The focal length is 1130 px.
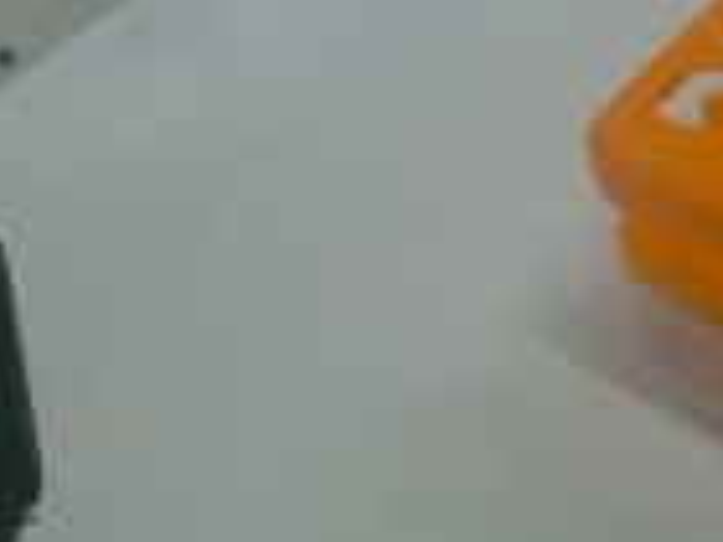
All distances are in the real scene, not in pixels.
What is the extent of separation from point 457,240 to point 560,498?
7.8cm

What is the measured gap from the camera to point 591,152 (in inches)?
7.81

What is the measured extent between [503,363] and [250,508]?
58 millimetres

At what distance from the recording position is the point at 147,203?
31.0 centimetres

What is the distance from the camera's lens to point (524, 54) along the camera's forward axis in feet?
1.011

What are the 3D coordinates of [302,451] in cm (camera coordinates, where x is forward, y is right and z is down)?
(23.1, -1.1, 3.7)

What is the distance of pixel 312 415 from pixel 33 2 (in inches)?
8.13

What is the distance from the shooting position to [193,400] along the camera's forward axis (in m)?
0.252

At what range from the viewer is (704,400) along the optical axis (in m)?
0.208

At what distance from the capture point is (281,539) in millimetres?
217

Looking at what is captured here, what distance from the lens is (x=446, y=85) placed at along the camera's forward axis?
0.308 metres

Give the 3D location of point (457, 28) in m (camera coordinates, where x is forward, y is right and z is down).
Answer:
(0.327, 0.029, -0.071)

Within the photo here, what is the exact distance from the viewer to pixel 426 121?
29.9 cm

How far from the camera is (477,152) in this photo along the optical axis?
0.283m

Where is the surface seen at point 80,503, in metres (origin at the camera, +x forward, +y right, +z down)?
(0.240, -0.057, 0.048)

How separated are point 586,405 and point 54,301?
0.469 ft

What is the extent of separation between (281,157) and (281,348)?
71mm
